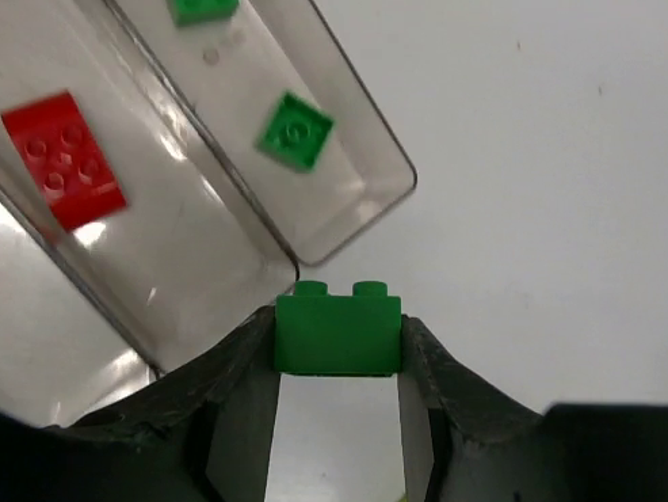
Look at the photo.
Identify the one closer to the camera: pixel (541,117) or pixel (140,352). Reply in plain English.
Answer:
Between pixel (541,117) and pixel (140,352), the one closer to the camera is pixel (140,352).
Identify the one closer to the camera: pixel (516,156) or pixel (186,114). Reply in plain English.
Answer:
Between pixel (516,156) and pixel (186,114), the one closer to the camera is pixel (186,114).
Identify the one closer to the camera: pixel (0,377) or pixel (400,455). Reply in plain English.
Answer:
Between pixel (0,377) and pixel (400,455), the one closer to the camera is pixel (0,377).
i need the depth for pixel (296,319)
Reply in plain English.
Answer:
From where the picture was taken, pixel (296,319) is about 13.3 centimetres away.
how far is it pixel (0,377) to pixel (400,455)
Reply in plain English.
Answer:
The real-world distance between pixel (0,377) and pixel (400,455) is approximately 23.5 centimetres.
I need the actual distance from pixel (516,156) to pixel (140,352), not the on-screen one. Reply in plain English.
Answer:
The segment joining pixel (516,156) and pixel (140,352) has a length of 27.4 centimetres.
